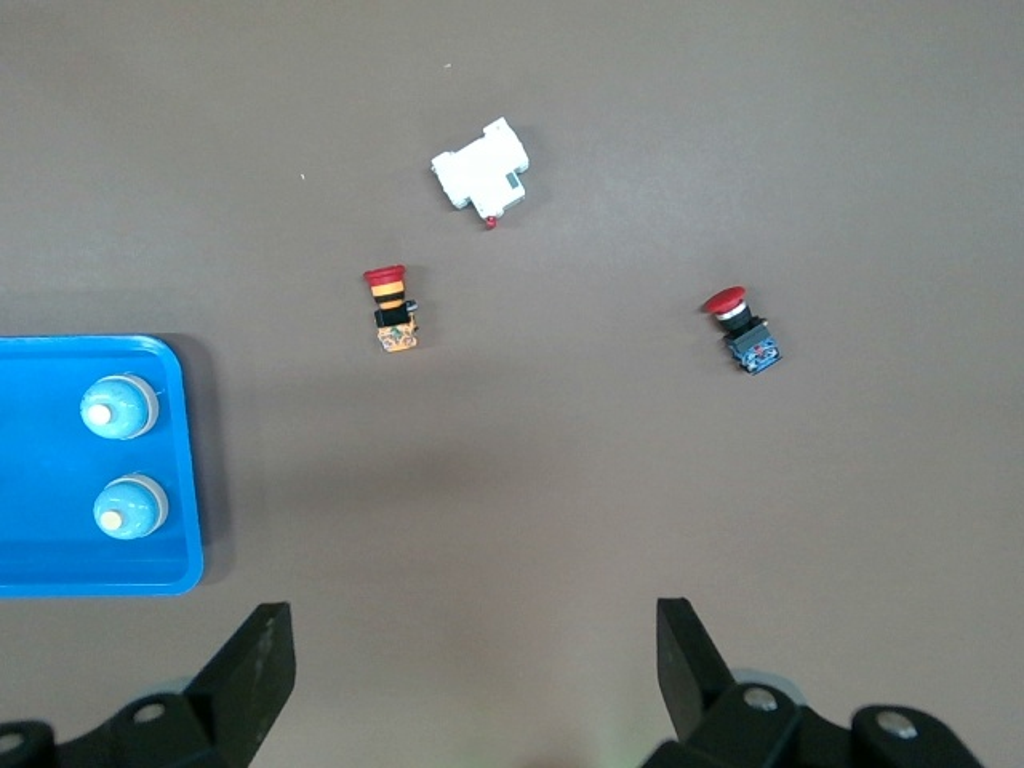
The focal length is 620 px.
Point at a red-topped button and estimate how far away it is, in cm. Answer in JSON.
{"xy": [724, 303], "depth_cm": 55.8}
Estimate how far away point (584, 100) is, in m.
0.557
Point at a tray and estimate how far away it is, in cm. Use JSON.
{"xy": [55, 464], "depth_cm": 62.7}
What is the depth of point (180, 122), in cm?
56.6
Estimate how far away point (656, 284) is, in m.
0.584
